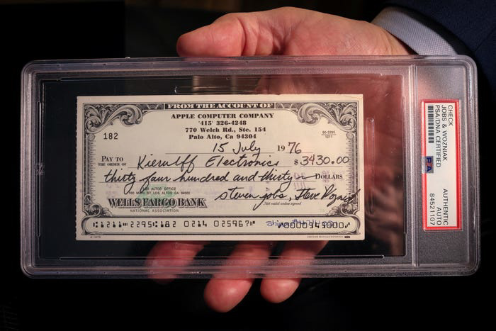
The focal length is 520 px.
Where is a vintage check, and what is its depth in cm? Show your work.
Location: (220, 166)
Opposite edges: (78, 169), (363, 166)
Size in the image = √((363 - 78)² + (169 - 166)²) = 285 px
True size ≈ 15.2 cm
Depth = focal length · true size / size in the image = 520 · 15.2 / 285 = 27.7 cm
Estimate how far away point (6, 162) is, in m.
0.333
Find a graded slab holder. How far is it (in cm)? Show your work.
Location: (251, 166)
Opposite edges: (24, 166), (477, 166)
Size in the image = 477 - 24 = 453 px
True size ≈ 24.5 cm
Depth = focal length · true size / size in the image = 520 · 24.5 / 453 = 28.1 cm
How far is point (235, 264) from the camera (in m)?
0.285
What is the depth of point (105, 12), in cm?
34.5
